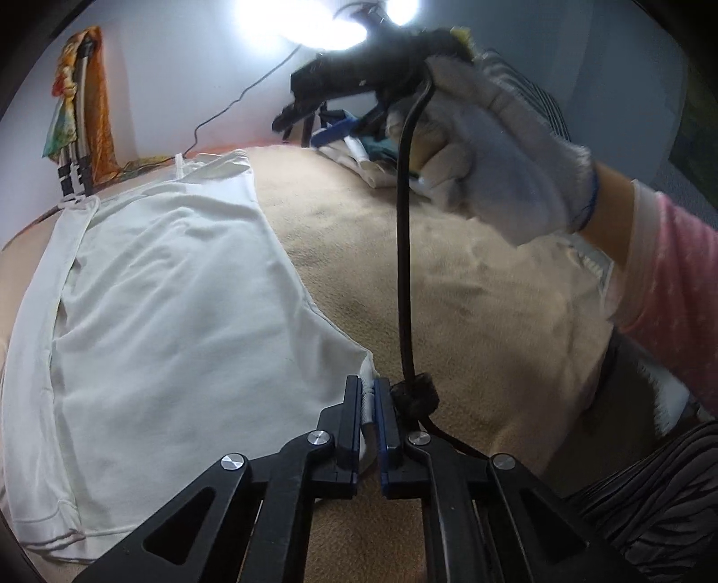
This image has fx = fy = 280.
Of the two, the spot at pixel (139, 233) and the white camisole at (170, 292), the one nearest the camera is the white camisole at (170, 292).
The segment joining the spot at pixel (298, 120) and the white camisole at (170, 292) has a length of 17.5 cm.
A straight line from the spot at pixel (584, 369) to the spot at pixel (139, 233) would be 43.3 cm long.
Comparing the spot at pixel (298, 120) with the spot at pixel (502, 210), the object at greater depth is the spot at pixel (298, 120).
